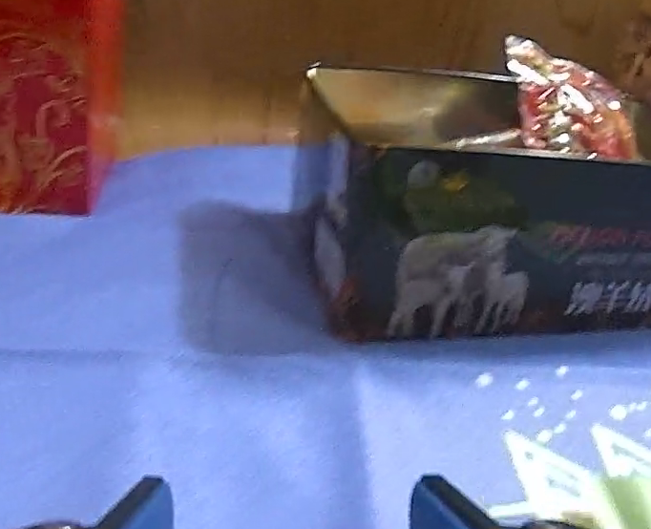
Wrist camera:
Q: Give me the depth of pixel (471, 177).
A: ~9.8 inches
Q: Using depth, how far is pixel (199, 184) from pixel (626, 493)?
A: ~10.6 inches
Q: Depth to pixel (497, 232), please.
A: ~10.3 inches
